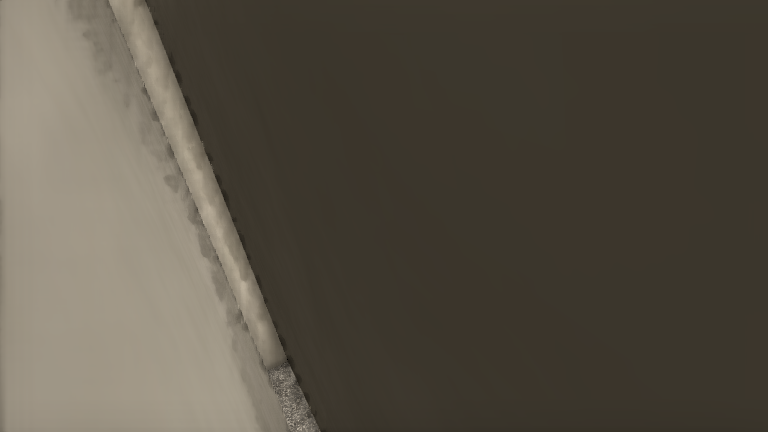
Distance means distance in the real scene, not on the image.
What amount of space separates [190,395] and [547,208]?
0.532 ft

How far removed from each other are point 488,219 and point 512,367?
5.3 cm

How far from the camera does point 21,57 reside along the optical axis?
0.518 ft

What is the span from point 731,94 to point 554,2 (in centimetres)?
3.5

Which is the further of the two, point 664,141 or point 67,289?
point 67,289

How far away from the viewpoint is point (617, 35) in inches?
3.18

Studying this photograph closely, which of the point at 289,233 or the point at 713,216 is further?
the point at 289,233

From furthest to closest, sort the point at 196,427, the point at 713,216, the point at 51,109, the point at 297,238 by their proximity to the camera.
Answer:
the point at 297,238 > the point at 196,427 > the point at 51,109 > the point at 713,216

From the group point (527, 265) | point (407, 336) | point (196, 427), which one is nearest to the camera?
point (527, 265)

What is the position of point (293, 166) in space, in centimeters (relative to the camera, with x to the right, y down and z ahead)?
(-6.6, -3.6, 37.7)

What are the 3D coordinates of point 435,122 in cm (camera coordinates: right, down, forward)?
(1.5, -2.7, 14.8)

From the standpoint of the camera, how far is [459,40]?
12.1 cm

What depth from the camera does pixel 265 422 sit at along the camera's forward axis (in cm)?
62.0

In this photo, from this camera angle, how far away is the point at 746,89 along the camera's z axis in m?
0.066

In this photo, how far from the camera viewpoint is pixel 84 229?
5.81 inches

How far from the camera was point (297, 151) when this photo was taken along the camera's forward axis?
343 millimetres

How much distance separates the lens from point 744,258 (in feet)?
0.248

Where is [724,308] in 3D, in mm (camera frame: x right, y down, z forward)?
(54, 15, 82)

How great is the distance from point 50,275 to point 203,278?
501mm

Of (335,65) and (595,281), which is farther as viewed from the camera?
(335,65)

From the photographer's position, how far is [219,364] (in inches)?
14.41

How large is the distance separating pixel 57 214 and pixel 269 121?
28.0 centimetres
